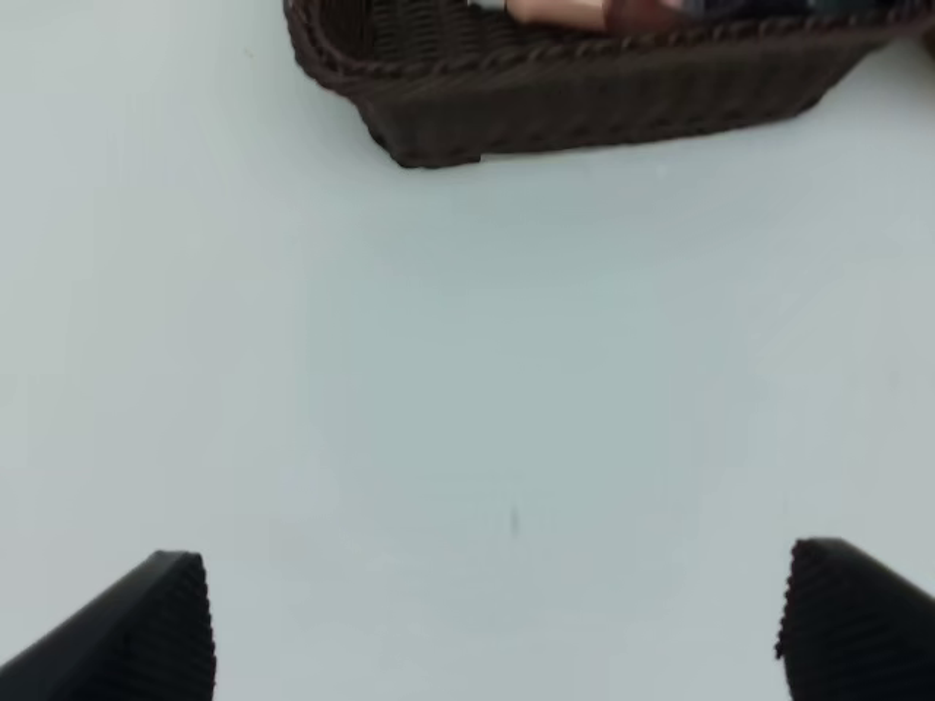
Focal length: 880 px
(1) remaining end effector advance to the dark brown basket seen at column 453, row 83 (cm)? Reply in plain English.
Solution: Along the tool axis, the dark brown basket seen at column 453, row 83 sits beyond the tool tip by 29.6 cm.
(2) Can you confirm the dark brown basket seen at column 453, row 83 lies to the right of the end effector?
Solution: no
